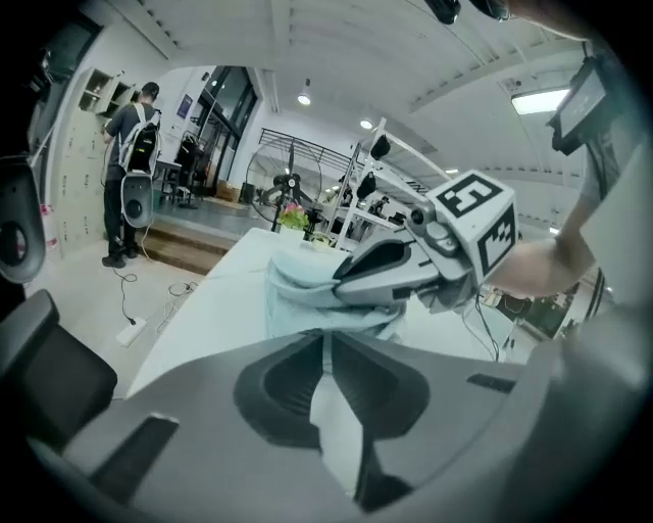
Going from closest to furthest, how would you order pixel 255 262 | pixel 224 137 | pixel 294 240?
pixel 255 262 < pixel 294 240 < pixel 224 137

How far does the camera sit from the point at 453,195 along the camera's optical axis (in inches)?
4.61

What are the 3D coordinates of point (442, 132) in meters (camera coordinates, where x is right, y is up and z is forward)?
(1.836, 1.986, 1.679)

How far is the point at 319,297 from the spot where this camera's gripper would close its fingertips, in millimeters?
56

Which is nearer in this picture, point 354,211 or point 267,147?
point 267,147

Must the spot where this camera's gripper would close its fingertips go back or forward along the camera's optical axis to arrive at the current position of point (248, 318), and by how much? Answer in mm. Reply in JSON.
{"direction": "forward", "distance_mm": 64}

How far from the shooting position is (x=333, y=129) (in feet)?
19.042

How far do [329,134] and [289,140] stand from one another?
6666 mm

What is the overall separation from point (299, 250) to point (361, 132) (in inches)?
313.35

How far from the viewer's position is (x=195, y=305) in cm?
15.2

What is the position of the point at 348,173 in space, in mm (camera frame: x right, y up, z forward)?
(282, 1070, 1797)

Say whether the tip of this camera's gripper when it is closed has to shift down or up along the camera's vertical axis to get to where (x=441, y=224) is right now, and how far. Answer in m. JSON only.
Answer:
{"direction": "up", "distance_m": 0.086}

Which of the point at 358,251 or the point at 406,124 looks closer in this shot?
the point at 358,251

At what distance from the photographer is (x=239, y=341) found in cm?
13.8

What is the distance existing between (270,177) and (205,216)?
173.2cm

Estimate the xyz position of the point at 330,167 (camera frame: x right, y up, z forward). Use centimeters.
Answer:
(18.1, 414.2, 644.8)

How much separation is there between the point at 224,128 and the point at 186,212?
378.2 centimetres

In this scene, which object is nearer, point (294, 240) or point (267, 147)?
point (294, 240)

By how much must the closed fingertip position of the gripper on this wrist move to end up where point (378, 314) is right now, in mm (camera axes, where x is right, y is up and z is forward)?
(47, -7, 44)

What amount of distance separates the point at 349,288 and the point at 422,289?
0.074 metres

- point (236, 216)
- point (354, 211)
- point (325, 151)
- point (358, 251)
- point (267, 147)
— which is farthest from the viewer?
point (325, 151)

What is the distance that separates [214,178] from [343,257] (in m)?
5.777

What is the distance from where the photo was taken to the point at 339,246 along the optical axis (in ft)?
4.945

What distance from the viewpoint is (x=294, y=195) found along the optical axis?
140.5 centimetres

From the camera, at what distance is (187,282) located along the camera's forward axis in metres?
1.087

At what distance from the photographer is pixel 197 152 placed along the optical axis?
7.277ft

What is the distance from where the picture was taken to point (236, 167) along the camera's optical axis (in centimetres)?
496.1
